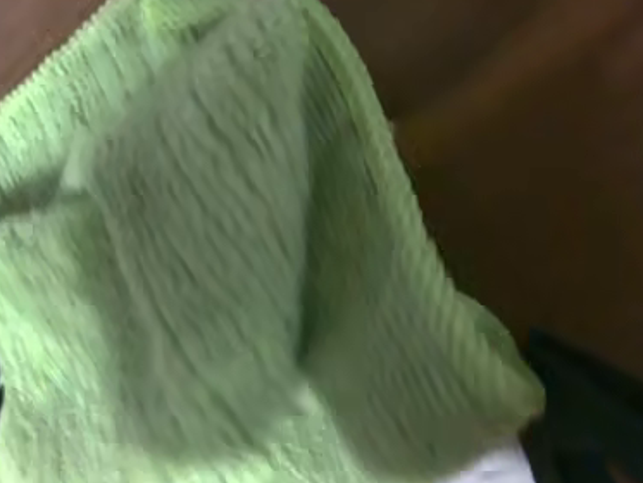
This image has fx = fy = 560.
Measured from the fingertips, the loosely green microfibre cloth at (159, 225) is 0.031 m away.
